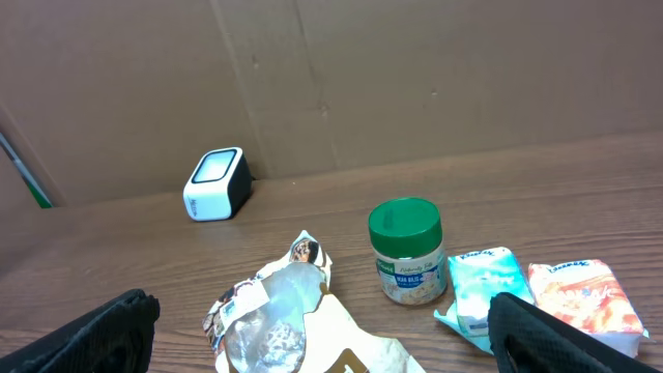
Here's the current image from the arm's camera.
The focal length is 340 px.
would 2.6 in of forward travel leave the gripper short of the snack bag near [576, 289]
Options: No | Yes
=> Yes
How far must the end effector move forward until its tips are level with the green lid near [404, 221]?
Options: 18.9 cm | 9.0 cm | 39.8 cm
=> 18.9 cm
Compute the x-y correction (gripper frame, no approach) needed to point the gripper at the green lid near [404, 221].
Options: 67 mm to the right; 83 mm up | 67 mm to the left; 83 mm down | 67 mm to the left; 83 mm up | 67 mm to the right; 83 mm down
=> 67 mm to the right; 83 mm down
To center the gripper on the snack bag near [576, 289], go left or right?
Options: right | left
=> right
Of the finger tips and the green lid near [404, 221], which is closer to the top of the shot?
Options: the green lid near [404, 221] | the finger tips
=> the green lid near [404, 221]
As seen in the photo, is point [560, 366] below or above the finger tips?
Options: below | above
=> below
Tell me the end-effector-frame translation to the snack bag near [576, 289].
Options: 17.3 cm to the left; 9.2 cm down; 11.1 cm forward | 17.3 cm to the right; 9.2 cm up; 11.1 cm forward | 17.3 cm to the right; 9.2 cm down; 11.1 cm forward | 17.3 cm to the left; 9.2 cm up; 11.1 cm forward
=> 17.3 cm to the right; 9.2 cm down; 11.1 cm forward
